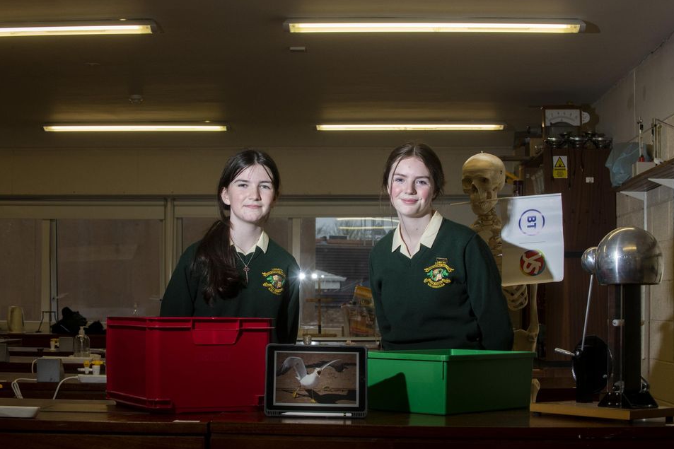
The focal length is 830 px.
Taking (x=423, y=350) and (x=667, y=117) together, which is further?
(x=667, y=117)

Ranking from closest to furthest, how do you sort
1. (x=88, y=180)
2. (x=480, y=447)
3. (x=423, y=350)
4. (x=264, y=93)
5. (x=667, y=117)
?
(x=480, y=447) < (x=423, y=350) < (x=667, y=117) < (x=264, y=93) < (x=88, y=180)

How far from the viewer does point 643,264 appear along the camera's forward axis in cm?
191

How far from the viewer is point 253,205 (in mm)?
2535

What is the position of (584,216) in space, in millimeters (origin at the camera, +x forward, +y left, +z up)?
(6923, -2074, 71)

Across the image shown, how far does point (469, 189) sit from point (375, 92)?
2.95 meters

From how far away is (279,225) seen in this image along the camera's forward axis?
10149mm

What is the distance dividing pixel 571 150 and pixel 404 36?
7.06 ft

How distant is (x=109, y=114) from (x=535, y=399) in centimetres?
579

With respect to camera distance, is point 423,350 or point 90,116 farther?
point 90,116

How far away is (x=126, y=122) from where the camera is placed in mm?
8385

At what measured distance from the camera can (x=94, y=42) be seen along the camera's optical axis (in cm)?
570

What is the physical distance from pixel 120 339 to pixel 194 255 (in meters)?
0.54

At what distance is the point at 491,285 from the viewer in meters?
2.39

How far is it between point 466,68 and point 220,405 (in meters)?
4.83

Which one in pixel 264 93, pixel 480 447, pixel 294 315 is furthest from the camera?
pixel 264 93

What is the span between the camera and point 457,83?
22.1ft

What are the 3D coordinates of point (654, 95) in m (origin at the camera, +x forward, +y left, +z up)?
(6.00, -2.31, 0.94)

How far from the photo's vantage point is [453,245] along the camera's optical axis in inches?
95.4

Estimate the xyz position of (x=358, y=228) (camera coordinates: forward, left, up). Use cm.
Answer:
(1005, -27, -5)

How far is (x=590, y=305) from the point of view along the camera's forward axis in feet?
22.0

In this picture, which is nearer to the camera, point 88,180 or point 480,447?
point 480,447

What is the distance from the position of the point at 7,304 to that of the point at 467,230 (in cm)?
893
